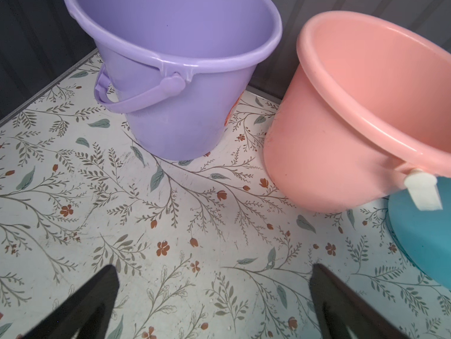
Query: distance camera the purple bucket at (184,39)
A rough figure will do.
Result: approximately 306 millimetres
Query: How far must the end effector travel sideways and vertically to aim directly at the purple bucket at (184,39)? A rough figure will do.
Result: left 44 millimetres, up 106 millimetres
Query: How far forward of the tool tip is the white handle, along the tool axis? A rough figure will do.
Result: approximately 61 millimetres
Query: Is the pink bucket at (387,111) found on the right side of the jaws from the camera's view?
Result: yes
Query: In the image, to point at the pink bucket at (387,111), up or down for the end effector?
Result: up
